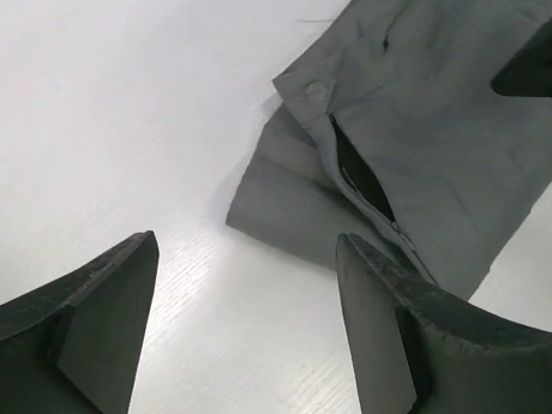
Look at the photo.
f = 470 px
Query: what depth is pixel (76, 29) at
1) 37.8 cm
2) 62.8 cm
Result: 1
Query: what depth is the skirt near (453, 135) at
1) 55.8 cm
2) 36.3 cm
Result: 2
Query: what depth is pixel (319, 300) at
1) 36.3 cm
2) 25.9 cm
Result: 1
